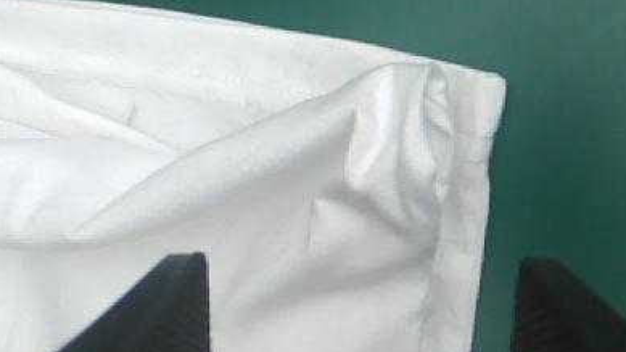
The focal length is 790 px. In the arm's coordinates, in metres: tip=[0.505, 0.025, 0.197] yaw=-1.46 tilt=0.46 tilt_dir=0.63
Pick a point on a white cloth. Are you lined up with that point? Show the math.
White cloth: at (37, 148)
Spot straight below the gripper: (446, 229)
Gap right in the image ≈ -0.114 m
Gap up in the image ≈ 0.021 m
Image right, in the arm's axes = (cos(yaw), sin(yaw)) = (cos(-1.46), sin(-1.46)) = (0.111, -0.994)
Image up, in the arm's axes = (-sin(yaw), cos(yaw)) = (0.994, 0.111)
Move = gap right · image right + gap up · image up = -0.114 · (0.111, -0.994) + 0.021 · (0.994, 0.111) = (0.008, 0.116) m
Goal = tip + move = (0.505, 0.025) + (0.008, 0.116) = (0.513, 0.141) m
Length of the move = √(0.008² + 0.116²) = 0.116 m
Lined up (within 0.02 m)? 0.116 ≥ 0.02, so no
